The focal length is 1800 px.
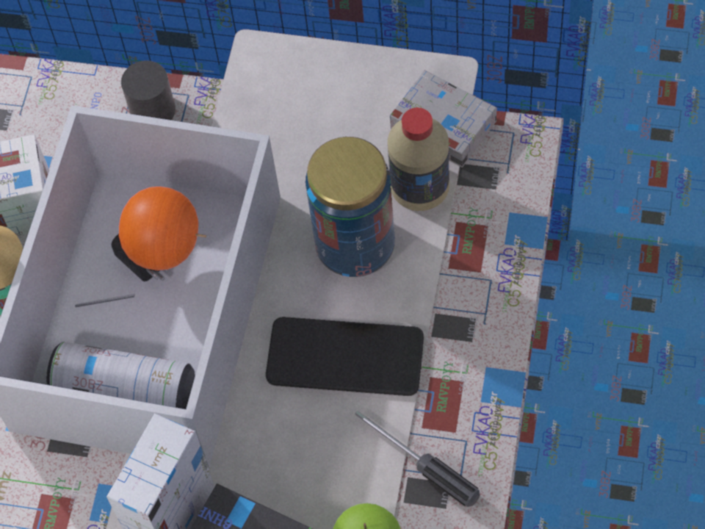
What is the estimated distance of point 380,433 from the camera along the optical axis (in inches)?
66.81

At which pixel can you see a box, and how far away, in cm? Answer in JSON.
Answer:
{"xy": [451, 113], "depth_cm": 183.9}

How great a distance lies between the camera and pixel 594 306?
2.701 meters

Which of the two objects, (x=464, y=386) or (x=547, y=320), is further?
(x=547, y=320)

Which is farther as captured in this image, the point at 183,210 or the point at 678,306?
the point at 678,306

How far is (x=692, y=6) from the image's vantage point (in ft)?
9.658

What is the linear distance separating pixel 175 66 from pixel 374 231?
2.853ft

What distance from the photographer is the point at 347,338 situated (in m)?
1.748

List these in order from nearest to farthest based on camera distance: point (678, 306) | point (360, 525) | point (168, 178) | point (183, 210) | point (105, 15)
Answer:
1. point (360, 525)
2. point (183, 210)
3. point (168, 178)
4. point (105, 15)
5. point (678, 306)

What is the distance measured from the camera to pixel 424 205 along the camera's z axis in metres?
1.810

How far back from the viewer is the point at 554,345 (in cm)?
267.4

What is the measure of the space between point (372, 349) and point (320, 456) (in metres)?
0.118

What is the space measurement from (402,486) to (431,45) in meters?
0.832

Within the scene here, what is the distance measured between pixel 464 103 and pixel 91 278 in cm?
41.9

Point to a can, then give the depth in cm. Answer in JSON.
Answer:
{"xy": [120, 375], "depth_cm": 169.2}

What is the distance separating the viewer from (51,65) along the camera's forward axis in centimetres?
193.2

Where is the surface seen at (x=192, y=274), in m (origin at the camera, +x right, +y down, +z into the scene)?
(-0.161, 0.010, 1.797)

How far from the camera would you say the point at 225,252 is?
1.806 meters

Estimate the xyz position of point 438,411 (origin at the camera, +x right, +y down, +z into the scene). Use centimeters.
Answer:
(8.3, 14.1, 171.9)
